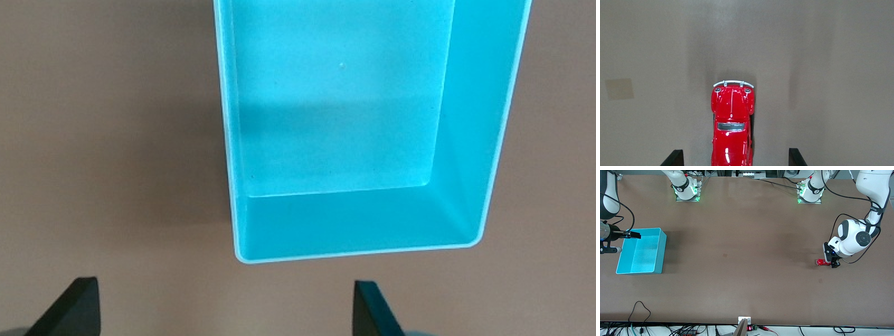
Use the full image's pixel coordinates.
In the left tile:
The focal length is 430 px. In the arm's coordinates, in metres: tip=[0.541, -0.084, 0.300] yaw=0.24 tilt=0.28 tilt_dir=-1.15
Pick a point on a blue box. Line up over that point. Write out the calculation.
Blue box: at (485, 66)
Going straight down, the gripper lands at: (229, 113)
Offset right in the image ~ 0.229 m
Offset up in the image ~ 0.025 m
Image right, in the arm's axes = (cos(yaw), sin(yaw)) = (cos(0.24), sin(0.24)) = (0.971, 0.238)
Image up, in the arm's axes = (-sin(yaw), cos(yaw)) = (-0.238, 0.971)
Move = offset right * image right + offset up * image up = 0.229 * (0.971, 0.238) + 0.025 * (-0.238, 0.971) = (0.216, 0.079) m
Target = tip + move = (0.541, -0.084) + (0.216, 0.079) = (0.757, -0.005) m
Length of the move = sqrt(0.216**2 + 0.079**2) = 0.230 m
Already lined up (within 0.02 m)? 0.230 >= 0.02, so no
